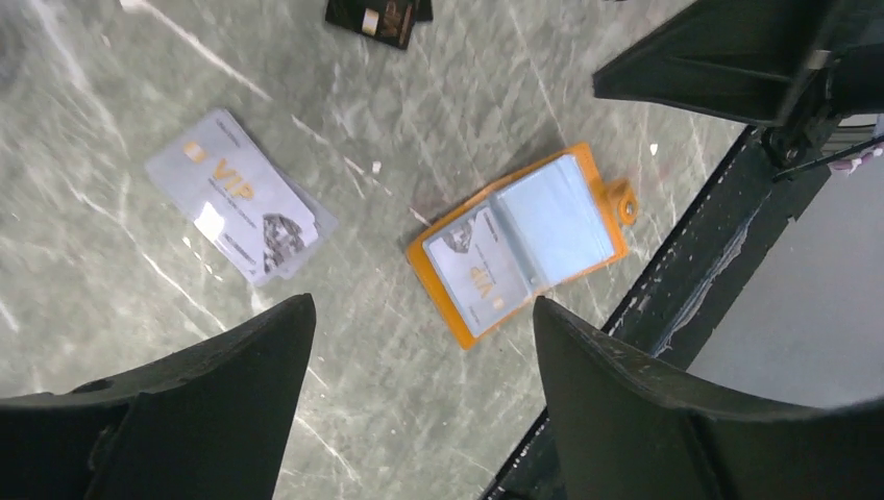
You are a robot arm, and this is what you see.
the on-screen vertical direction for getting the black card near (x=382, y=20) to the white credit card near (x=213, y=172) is down
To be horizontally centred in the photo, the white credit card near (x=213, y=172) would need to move right.
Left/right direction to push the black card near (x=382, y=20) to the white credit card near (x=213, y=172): left.
